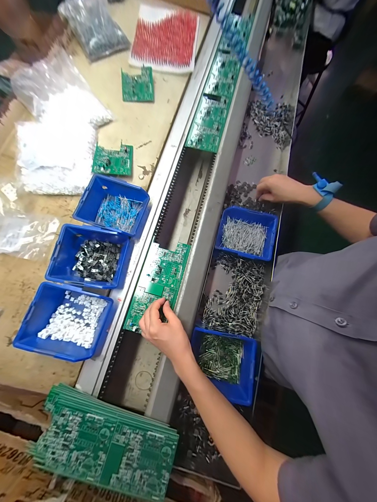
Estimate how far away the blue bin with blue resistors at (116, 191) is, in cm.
38.8
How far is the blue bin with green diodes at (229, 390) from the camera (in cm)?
35.6
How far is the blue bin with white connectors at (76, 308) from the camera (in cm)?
32.4
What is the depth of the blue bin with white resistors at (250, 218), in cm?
42.4
